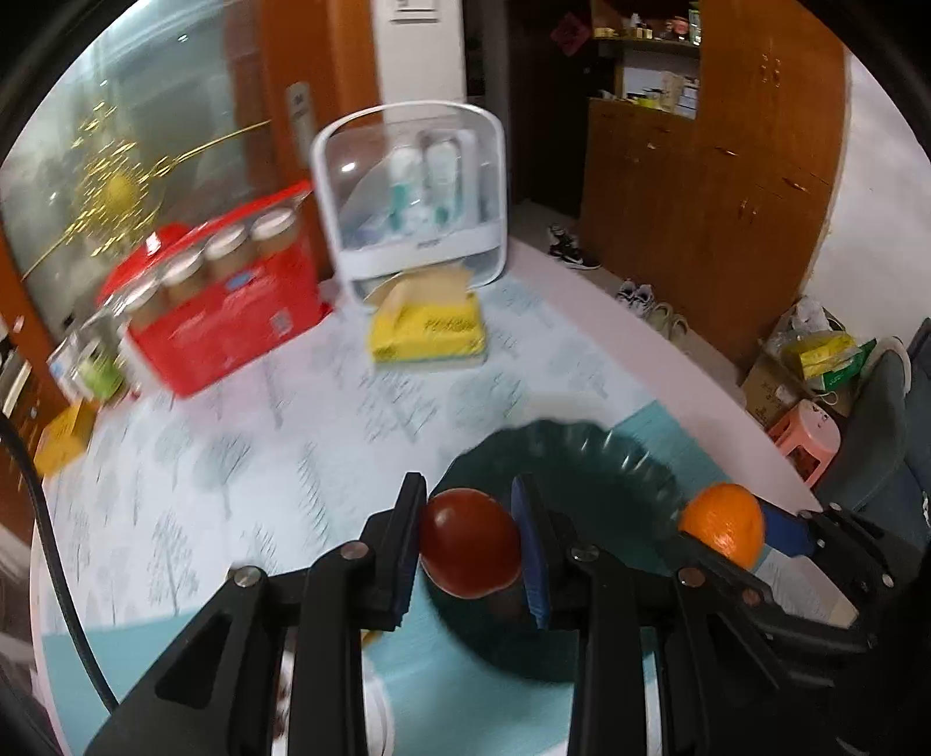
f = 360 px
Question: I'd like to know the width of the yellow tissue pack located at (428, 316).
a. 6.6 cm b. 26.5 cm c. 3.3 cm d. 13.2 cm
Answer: d. 13.2 cm

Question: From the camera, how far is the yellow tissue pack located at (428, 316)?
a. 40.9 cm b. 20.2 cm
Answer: a. 40.9 cm

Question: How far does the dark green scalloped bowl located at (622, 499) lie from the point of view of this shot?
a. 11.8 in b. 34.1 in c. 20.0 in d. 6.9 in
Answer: a. 11.8 in

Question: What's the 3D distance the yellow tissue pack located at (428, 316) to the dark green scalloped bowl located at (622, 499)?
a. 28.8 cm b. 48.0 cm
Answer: a. 28.8 cm

